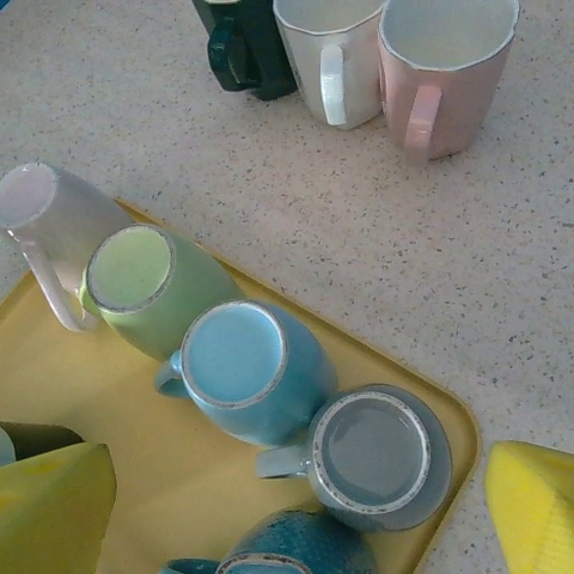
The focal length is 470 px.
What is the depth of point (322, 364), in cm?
26.9
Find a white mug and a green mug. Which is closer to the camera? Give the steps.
White mug: at (48, 209), depth ≈ 30.3 cm
Green mug: at (150, 280), depth ≈ 26.4 cm
Comparison: 26.4 < 30.3
Closer: green mug
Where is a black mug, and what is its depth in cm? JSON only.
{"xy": [245, 48], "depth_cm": 36.1}
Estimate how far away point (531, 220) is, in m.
0.341
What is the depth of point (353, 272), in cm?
35.5
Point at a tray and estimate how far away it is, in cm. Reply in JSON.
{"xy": [191, 495], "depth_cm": 31.3}
